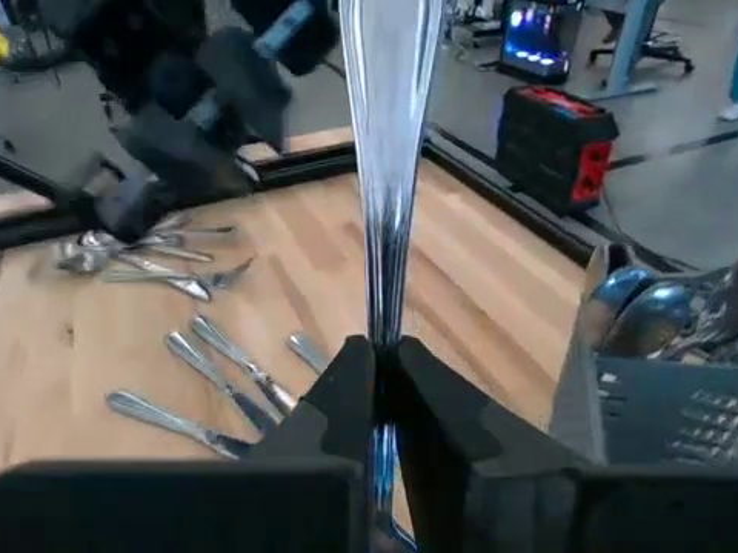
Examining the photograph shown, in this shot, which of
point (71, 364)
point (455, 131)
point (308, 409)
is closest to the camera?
point (308, 409)

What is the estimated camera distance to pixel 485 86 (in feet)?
11.059

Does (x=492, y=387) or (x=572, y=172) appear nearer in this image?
(x=492, y=387)

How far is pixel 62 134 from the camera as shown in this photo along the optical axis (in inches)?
106.54

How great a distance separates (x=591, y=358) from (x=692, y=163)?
8.456 ft

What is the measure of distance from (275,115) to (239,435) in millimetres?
259

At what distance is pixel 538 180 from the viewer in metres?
2.047

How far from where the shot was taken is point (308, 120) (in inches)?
114.93

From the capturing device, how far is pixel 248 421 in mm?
402

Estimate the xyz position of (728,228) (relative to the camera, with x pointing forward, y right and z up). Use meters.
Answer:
(1.959, 1.352, 0.184)

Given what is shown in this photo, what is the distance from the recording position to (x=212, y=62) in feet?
0.845

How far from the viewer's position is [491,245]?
60.6 centimetres

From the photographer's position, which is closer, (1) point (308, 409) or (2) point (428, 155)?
(1) point (308, 409)

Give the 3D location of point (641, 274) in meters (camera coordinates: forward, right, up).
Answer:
(0.269, 0.142, 0.001)

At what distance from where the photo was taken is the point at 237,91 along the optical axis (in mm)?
255

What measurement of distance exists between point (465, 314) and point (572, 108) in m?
1.669

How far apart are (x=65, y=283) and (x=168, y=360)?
19.7 centimetres

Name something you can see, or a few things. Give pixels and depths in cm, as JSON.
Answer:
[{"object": "fork", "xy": [386, 140], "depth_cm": 10.0}]
